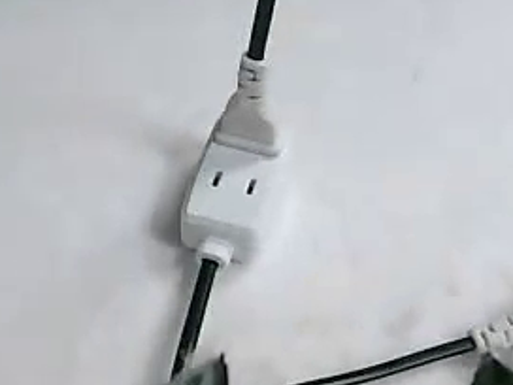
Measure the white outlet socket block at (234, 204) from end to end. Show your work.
Real size: about 3.4 cm
Endpoints: (225, 246), (248, 151)
Size in the image = sqrt((248 - 225)^2 + (246 - 151)^2) = 98 px
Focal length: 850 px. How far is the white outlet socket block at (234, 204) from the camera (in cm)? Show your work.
Distance from the camera = focal length * real size / size in the image = 850 * 3.4 / 98 = 29.5 cm
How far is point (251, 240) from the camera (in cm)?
27.2
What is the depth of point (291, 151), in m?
0.32
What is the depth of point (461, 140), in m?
0.32
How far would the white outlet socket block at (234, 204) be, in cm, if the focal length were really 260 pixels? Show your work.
Distance from the camera = focal length * real size / size in the image = 260 * 3.4 / 98 = 9.0 cm
